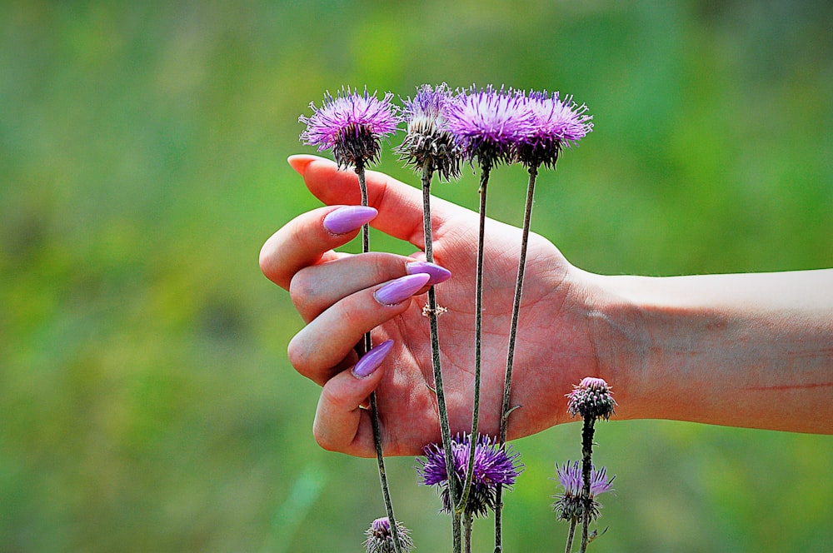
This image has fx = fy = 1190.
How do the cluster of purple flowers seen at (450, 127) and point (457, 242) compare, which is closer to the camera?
cluster of purple flowers seen at (450, 127)
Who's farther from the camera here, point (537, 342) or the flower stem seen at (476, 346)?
point (537, 342)
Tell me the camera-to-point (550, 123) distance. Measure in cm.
44.3
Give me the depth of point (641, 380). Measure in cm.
59.5
